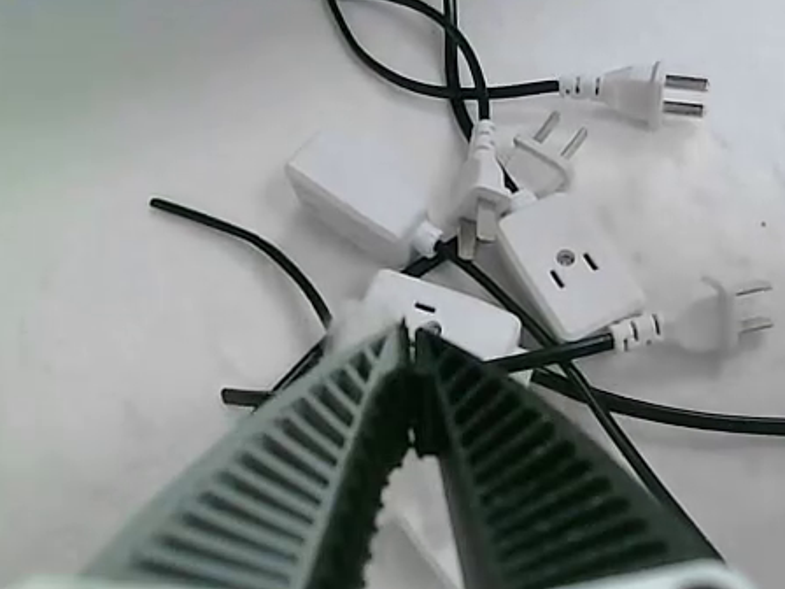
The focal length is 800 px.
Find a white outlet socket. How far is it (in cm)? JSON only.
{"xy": [558, 253], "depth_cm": 23.2}
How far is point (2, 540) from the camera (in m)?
0.22
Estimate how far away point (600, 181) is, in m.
0.25
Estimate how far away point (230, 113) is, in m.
0.28
